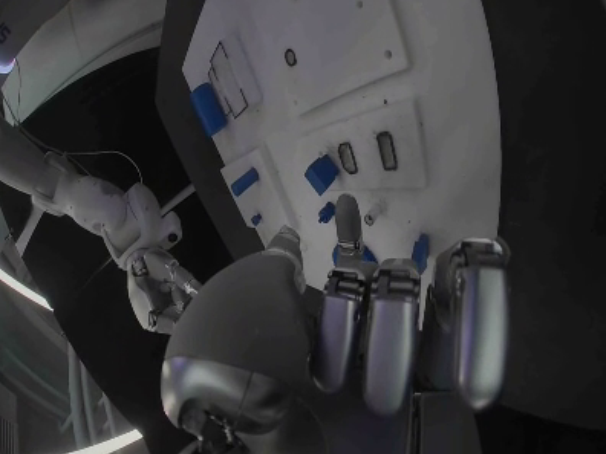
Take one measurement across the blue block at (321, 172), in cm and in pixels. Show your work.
Real size ~ 2.6 cm
Edge pixels: (310, 184), (332, 163)
Size in the image = sqrt((332 - 310)**2 + (184 - 163)**2) = 30 px
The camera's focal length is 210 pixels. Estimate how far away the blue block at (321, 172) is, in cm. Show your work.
Distance from the camera = focal length * real size / size in the image = 210 * 2.6 / 30 = 18.2 cm
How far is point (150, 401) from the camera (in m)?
1.05
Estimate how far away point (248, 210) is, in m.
0.35
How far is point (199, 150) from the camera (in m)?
0.43
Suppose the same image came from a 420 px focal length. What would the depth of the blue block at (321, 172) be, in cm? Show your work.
Distance from the camera = focal length * real size / size in the image = 420 * 2.6 / 30 = 36.4 cm
